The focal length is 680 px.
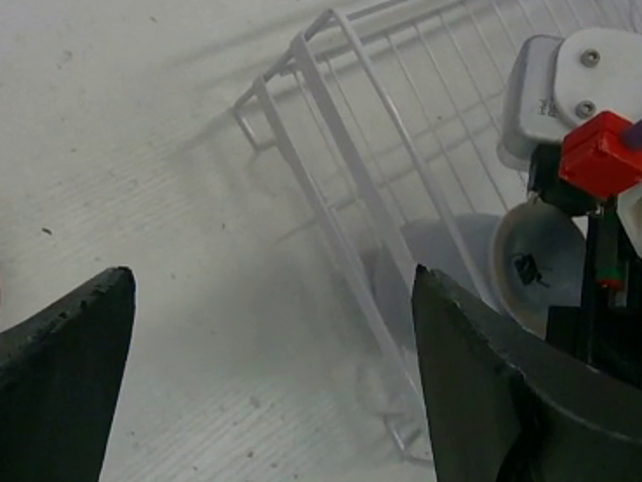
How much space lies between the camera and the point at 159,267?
0.391m

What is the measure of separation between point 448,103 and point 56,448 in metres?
0.450

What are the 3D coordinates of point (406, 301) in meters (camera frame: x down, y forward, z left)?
(0.040, 0.459, -0.057)

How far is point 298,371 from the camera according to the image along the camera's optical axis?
1.376ft

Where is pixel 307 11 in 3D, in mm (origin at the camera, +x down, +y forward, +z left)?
(-162, 469, 10)

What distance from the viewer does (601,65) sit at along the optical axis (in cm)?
21.2

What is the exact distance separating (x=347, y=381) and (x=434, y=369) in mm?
310

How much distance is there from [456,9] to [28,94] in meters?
0.335

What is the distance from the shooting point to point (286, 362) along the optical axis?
1.367ft

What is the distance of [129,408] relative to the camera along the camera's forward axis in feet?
1.216

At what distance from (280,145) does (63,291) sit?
6.38 inches

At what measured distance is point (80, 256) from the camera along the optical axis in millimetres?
372

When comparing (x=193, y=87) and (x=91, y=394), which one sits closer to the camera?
(x=91, y=394)

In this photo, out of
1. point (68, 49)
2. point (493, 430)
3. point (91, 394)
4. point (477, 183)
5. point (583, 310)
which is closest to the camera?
point (493, 430)

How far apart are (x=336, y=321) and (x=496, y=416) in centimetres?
35.0

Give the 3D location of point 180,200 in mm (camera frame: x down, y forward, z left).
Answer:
(-24, 404, 85)

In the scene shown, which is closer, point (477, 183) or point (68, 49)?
point (68, 49)

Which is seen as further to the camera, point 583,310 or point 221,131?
point 221,131

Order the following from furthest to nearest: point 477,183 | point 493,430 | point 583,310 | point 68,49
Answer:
point 477,183 → point 68,49 → point 583,310 → point 493,430

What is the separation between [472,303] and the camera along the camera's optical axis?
0.126 metres

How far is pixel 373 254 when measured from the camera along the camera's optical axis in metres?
0.460

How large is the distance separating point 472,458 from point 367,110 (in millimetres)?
396

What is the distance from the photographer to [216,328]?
0.400m
